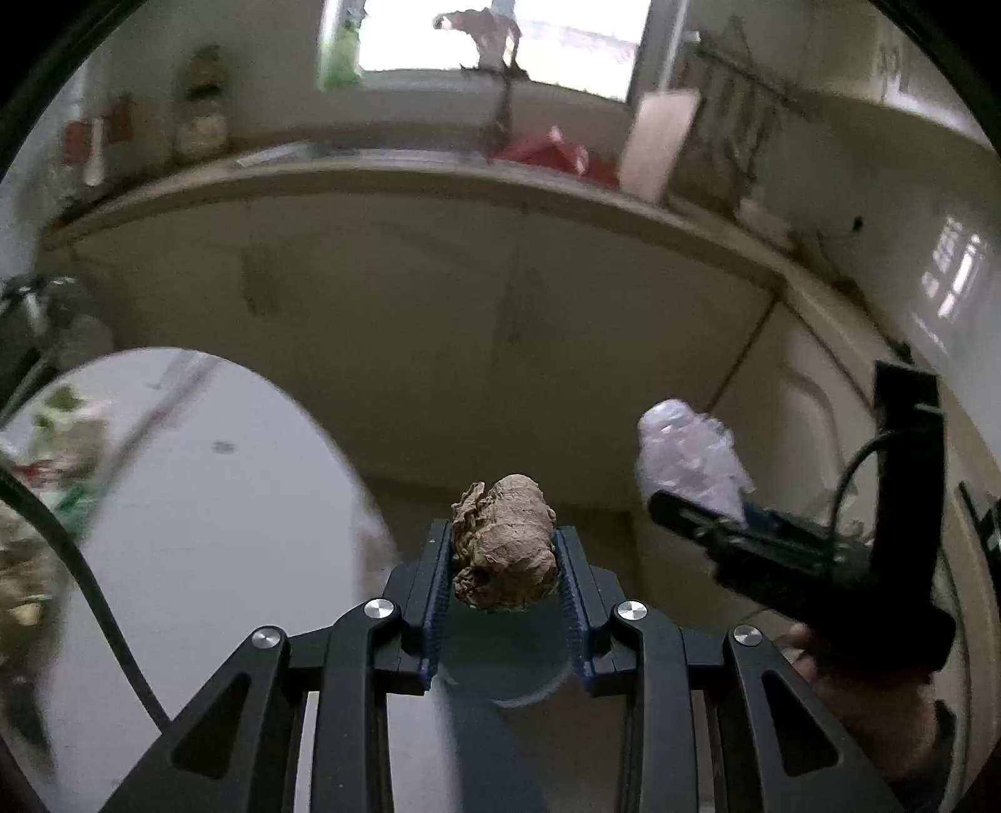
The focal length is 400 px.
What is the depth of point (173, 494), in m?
0.185
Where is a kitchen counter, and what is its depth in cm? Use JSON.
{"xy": [439, 181], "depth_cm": 53.8}
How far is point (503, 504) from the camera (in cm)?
11.5
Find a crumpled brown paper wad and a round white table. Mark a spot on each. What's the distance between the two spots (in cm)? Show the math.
Crumpled brown paper wad: pixel (503, 541), depth ≈ 10.3 cm
Round white table: pixel (206, 499), depth ≈ 18.9 cm
Difference across the image ≈ 17.3 cm
Depth difference = 18.9 - 10.3 = 8.6 cm
Total distance = √(difference across the image² + depth difference²) = √(17.3² + 8.6²) = 19.3 cm
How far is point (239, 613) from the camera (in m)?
0.152
